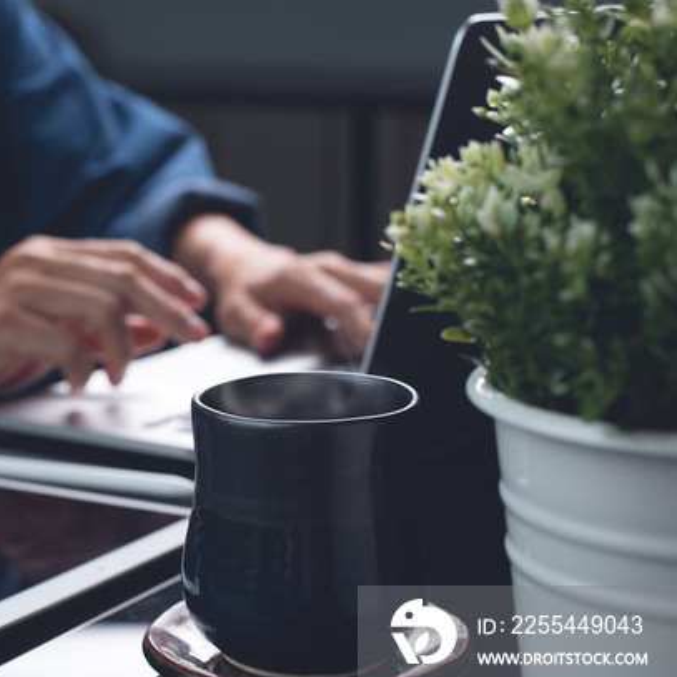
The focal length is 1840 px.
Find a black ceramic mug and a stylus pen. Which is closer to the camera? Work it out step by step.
Black ceramic mug: pixel (300, 516), depth ~ 53.9 cm
Stylus pen: pixel (52, 471), depth ~ 77.5 cm
Depths: 53.9 < 77.5
Closer to the camera: black ceramic mug
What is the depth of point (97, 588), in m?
0.644
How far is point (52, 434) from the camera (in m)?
0.865
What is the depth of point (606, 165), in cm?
47.2
